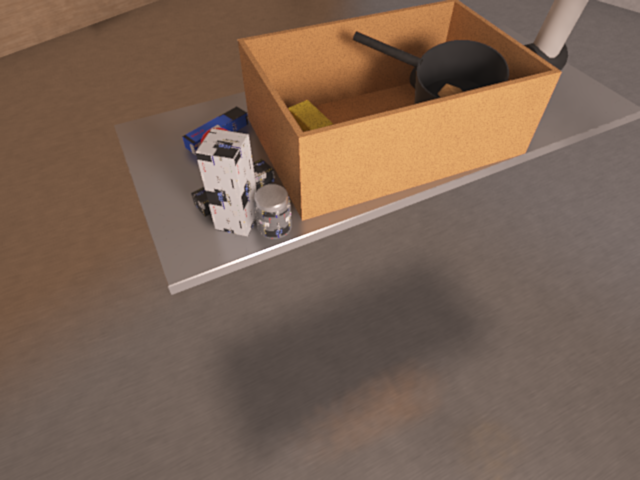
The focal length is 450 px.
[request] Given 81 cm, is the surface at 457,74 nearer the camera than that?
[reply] no
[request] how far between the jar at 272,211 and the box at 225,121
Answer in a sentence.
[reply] The straight-line distance between the jar at 272,211 and the box at 225,121 is 39.5 cm.
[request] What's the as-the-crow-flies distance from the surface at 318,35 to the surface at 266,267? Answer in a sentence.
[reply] From the surface at 318,35 to the surface at 266,267 it is 89.6 cm.
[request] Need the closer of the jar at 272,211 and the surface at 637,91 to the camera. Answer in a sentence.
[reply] Of the jar at 272,211 and the surface at 637,91, the one in front from the camera's view is the jar at 272,211.
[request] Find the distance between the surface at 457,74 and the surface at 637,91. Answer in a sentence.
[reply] The Euclidean distance from the surface at 457,74 to the surface at 637,91 measures 205.7 cm.
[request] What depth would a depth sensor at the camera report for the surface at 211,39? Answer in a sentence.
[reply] Looking through the camera, the surface at 211,39 is about 290.2 cm away.
